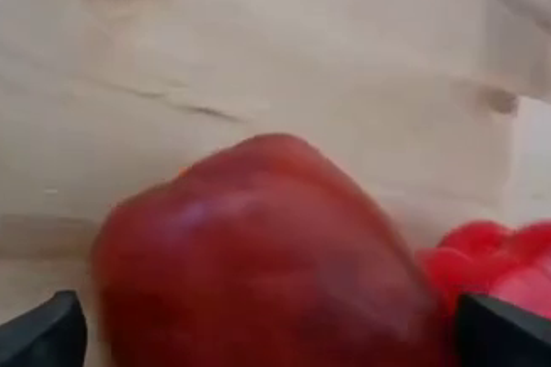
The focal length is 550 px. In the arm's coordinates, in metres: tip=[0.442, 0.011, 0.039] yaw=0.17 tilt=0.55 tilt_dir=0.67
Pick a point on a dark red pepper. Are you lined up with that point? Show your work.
Dark red pepper: at (268, 330)
Going straight down, the gripper lands at: (274, 315)
Gap right in the picture ≈ -0.013 m
Gap up in the picture ≈ 0.004 m
Picture right, in the arm's axes = (cos(yaw), sin(yaw)) = (cos(0.17), sin(0.17)) = (0.986, 0.169)
Picture up, in the arm's axes = (-sin(yaw), cos(yaw)) = (-0.169, 0.986)
Move = gap right · picture right + gap up · picture up = -0.013 · (0.986, 0.169) + 0.004 · (-0.169, 0.986) = (-0.013, 0.002) m
New position = tip + move = (0.442, 0.011) + (-0.013, 0.002) = (0.429, 0.013) m
Length of the move = √((-0.013)² + 0.002²) = 0.013 m
Lined up (within 0.02 m)? 0.013 < 0.02, so yes
